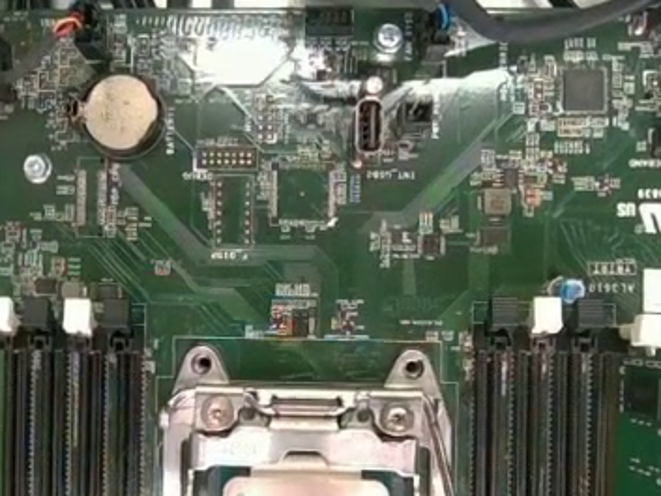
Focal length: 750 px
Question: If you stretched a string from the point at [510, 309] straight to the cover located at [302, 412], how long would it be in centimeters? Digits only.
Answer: 5.8

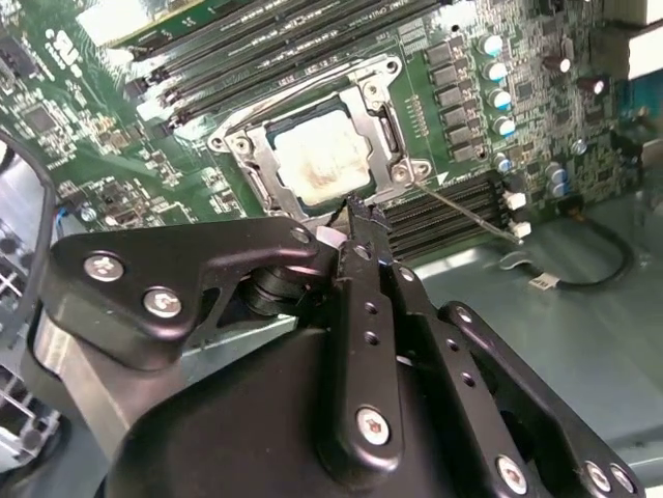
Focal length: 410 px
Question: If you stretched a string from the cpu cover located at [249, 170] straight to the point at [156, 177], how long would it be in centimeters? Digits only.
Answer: 5.1

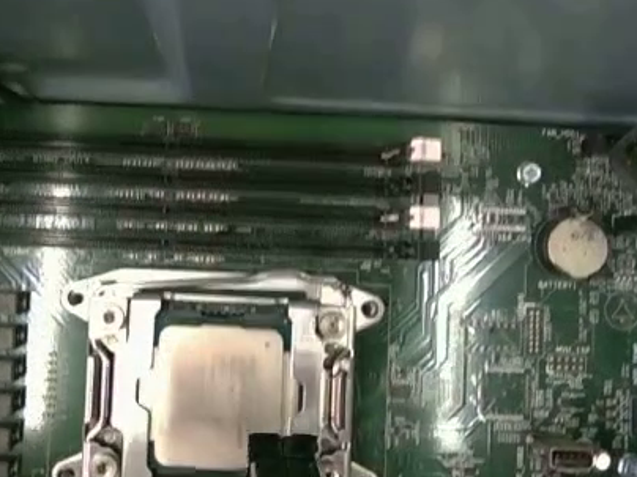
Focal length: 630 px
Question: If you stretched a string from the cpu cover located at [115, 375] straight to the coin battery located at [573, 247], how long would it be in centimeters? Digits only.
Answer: 15.0

